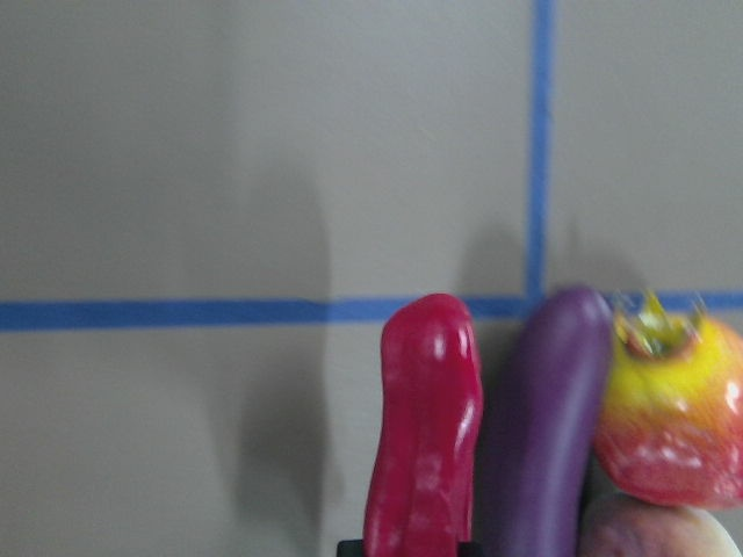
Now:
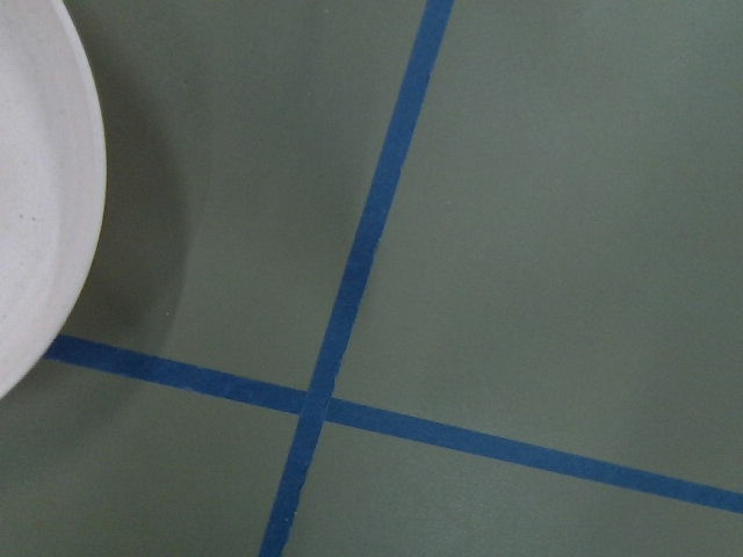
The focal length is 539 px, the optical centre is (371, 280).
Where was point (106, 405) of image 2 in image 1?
out of view
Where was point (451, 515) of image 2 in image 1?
out of view
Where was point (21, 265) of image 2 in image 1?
out of view
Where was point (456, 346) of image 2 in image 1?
out of view
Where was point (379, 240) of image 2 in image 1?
out of view
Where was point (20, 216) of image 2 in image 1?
out of view
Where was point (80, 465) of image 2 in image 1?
out of view
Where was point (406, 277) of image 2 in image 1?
out of view
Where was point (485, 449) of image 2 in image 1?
out of view
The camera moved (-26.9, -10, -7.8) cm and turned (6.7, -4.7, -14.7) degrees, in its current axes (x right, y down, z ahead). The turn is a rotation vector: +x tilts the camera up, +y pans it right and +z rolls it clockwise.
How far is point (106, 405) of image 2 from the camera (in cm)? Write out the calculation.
In image 1: out of view, so can't triangulate
Estimated depth ≈ 19.9 cm
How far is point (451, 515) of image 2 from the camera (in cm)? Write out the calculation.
In image 1: out of view, so can't triangulate
Estimated depth ≈ 23.4 cm
